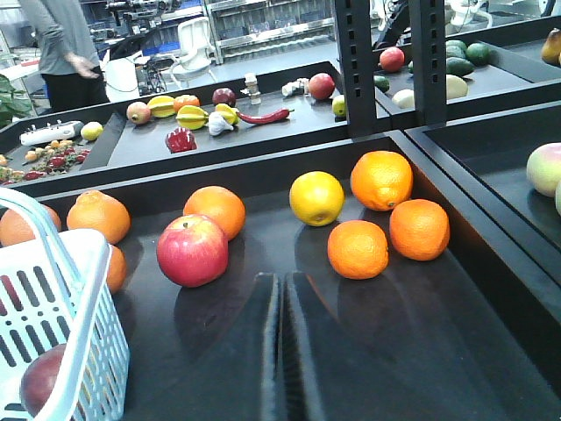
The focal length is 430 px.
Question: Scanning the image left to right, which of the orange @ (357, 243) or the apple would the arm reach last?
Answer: the orange

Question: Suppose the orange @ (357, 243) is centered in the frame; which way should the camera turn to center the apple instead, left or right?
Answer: left

